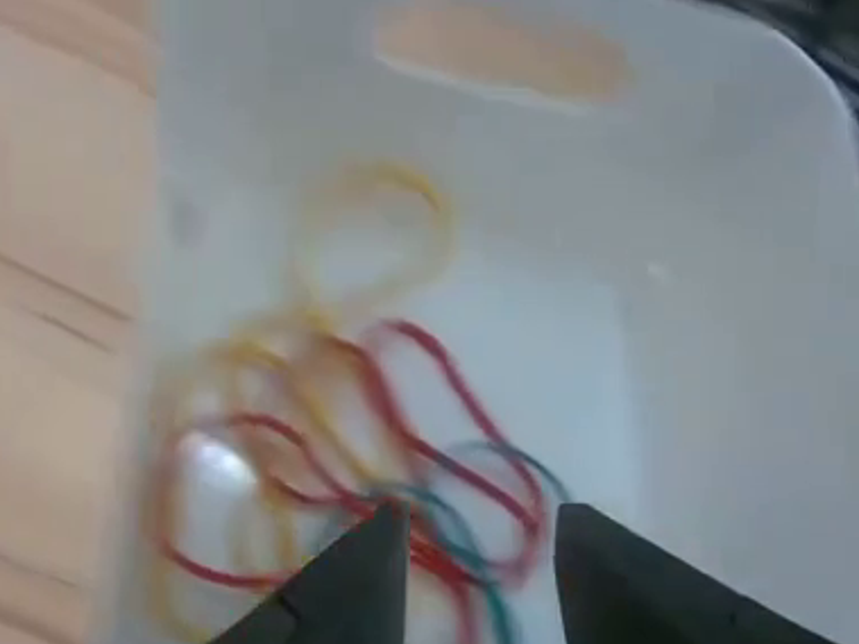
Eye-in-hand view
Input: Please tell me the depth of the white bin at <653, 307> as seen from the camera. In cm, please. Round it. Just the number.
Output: 22
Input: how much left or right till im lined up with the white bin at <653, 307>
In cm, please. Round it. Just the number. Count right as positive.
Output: +6
